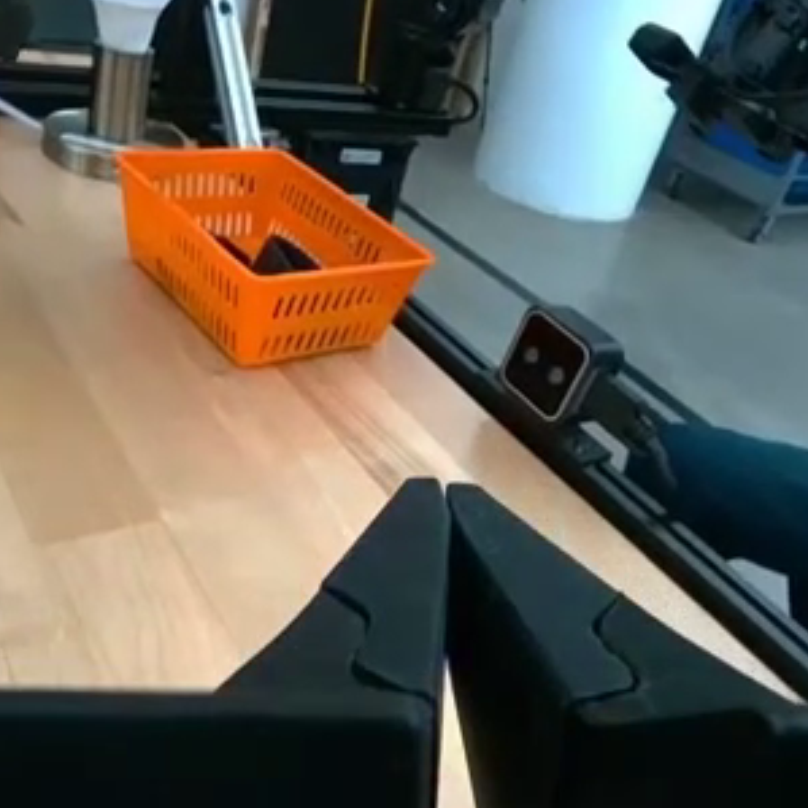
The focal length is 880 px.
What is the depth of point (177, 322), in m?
0.484
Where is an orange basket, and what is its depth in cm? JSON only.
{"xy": [279, 331], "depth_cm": 44.4}
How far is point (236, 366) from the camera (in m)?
0.458
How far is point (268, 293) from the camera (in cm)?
42.0
